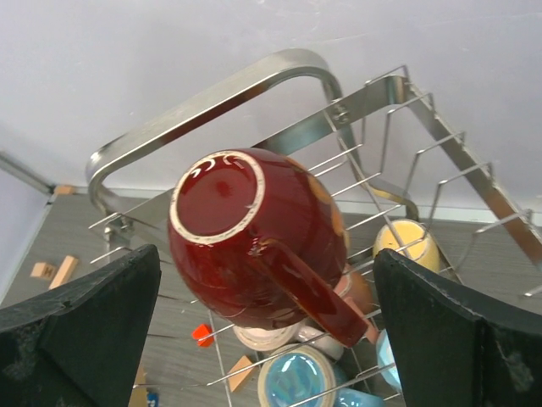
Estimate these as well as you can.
How big is the sideways gap from the hand to the red mug, and which way? I need it in mm. Roughly is fine. -> 4 millimeters left
How far ahead of the fingertips is the red mug, measured along the gripper's pointing direction? I need it in mm. Roughly is fine. -> 23 millimeters
